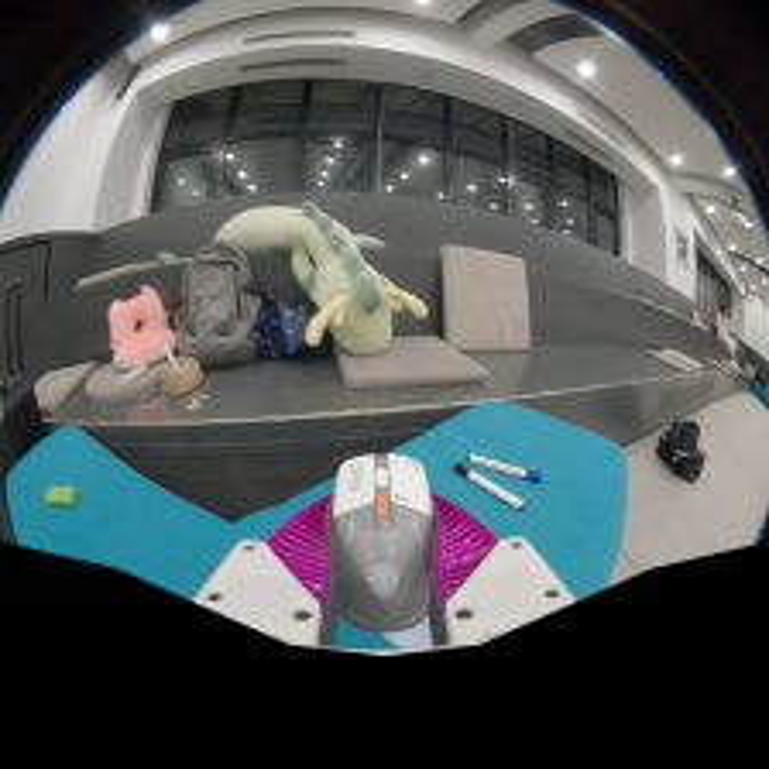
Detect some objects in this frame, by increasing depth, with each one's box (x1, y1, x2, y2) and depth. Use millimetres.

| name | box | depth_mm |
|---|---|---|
| green dragon plush toy | [213, 203, 429, 357] | 873 |
| pink plush toy | [106, 285, 175, 371] | 875 |
| gray backpack | [175, 244, 261, 367] | 904 |
| gray seat cushion | [336, 336, 487, 388] | 958 |
| dark blue bag | [254, 292, 316, 360] | 992 |
| gray seat cushion | [439, 244, 532, 350] | 1234 |

